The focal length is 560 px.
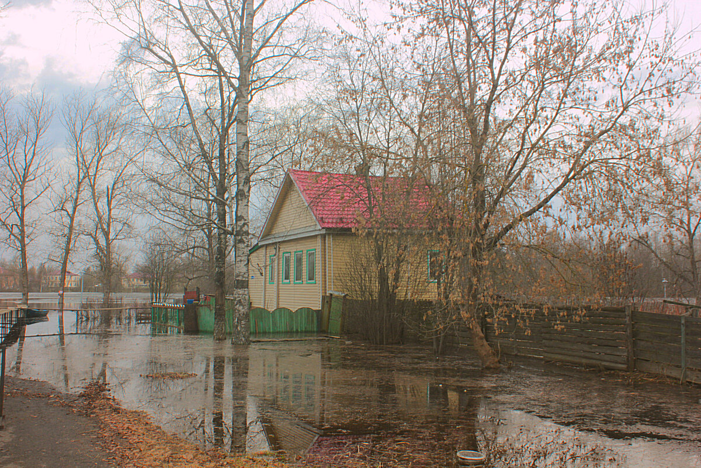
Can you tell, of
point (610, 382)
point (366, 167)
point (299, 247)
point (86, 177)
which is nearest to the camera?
point (610, 382)

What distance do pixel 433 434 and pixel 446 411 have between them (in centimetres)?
129

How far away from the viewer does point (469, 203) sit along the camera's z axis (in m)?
10.6

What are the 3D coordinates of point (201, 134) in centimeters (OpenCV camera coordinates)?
(-584, -391, 2208)

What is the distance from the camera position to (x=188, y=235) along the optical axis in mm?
22625

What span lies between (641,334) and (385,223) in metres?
5.89

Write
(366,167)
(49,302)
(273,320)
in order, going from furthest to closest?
1. (49,302)
2. (273,320)
3. (366,167)

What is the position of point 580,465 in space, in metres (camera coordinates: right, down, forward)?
(2.28, 2.29, 5.57)

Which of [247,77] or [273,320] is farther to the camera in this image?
[273,320]

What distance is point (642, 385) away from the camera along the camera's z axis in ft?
32.6

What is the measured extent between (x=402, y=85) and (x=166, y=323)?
16028 millimetres

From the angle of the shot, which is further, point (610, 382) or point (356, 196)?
point (356, 196)

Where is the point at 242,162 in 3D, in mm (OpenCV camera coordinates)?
(-3023, -1980, 15688)

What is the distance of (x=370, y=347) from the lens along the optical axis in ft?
50.5

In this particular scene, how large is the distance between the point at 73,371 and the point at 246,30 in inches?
396

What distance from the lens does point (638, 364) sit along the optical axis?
429 inches

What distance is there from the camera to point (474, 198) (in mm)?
10852

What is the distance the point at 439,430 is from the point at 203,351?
8939 mm

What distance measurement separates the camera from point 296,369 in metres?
11.6

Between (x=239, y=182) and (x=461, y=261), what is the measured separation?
7.35 metres

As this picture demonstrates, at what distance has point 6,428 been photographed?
21.4ft

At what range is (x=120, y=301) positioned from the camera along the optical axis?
48.6 meters

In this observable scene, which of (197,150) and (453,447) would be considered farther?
(197,150)
